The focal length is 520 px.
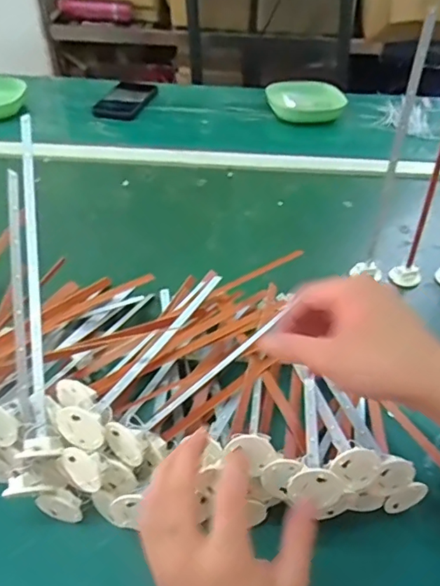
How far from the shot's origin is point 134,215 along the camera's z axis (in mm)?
816

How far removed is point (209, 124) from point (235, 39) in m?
1.263

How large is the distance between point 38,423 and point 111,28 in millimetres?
2012

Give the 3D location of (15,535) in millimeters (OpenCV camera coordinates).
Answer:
(-171, 204, 415)

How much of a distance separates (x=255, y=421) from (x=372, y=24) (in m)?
1.936

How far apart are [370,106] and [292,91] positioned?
157 millimetres

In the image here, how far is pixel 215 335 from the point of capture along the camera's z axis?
0.545 meters

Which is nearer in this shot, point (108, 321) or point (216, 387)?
point (216, 387)

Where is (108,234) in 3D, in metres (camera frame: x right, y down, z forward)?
(-0.160, -0.077, 0.800)

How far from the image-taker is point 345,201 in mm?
846

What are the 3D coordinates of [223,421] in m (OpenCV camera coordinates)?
(0.003, 0.111, 0.431)

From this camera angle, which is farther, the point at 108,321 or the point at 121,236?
the point at 121,236

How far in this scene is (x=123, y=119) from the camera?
1.069 metres

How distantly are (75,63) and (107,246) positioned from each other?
1.874 m

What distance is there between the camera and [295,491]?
0.346 m

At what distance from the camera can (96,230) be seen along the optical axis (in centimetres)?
80.7

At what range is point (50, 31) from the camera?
2.124 m

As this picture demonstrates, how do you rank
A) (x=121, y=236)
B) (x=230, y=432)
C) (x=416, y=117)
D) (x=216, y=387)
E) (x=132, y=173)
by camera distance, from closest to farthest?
(x=230, y=432)
(x=216, y=387)
(x=121, y=236)
(x=132, y=173)
(x=416, y=117)

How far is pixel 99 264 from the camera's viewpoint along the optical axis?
2.492 feet

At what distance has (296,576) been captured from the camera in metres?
0.294

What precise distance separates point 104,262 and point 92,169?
0.239 m

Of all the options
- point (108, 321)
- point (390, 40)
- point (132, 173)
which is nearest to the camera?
point (108, 321)

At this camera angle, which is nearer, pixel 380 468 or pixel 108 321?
pixel 380 468
